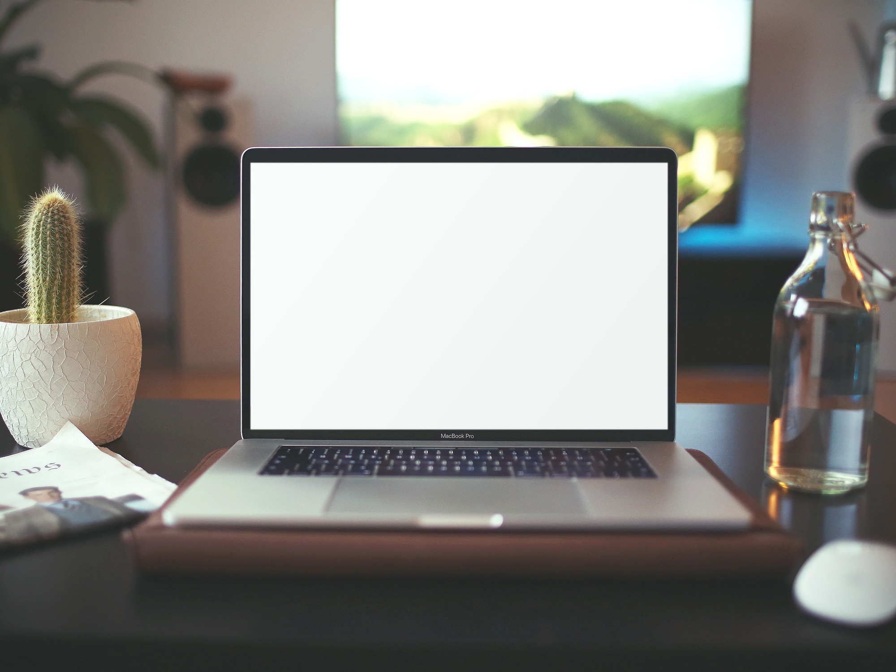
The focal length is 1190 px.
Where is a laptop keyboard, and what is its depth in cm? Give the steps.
Location: (460, 461)
Edges: (269, 461), (651, 469)
Apparent size = √((651 - 269)² + (469 - 461)²) = 382 px
Real size ≈ 27.7 cm
Distance from the camera = focal length × real size / apparent size = 1190 × 27.7 / 382 = 86.3 cm
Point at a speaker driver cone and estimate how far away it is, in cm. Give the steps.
Location: (212, 174)
Edges: (206, 144), (218, 206)
Apparent size = √((218 - 206)² + (206 - 144)²) = 63 px
Real size ≈ 18.5 cm
Distance from the camera = focal length × real size / apparent size = 1190 × 18.5 / 63 = 349.4 cm
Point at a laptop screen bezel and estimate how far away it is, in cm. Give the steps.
Location: (455, 157)
Edges: (240, 272), (674, 272)
Apparent size = 674 - 240 = 434 px
Real size ≈ 33.9 cm
Distance from the camera = focal length × real size / apparent size = 1190 × 33.9 / 434 = 93.0 cm
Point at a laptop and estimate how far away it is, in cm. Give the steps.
Location: (460, 344)
Edges: (245, 344), (671, 348)
Apparent size = √((671 - 245)² + (348 - 344)²) = 426 px
Real size ≈ 33.3 cm
Distance from the camera = focal length × real size / apparent size = 1190 × 33.3 / 426 = 93.0 cm
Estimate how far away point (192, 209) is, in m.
3.514
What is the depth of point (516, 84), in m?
3.632
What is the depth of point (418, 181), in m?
0.940
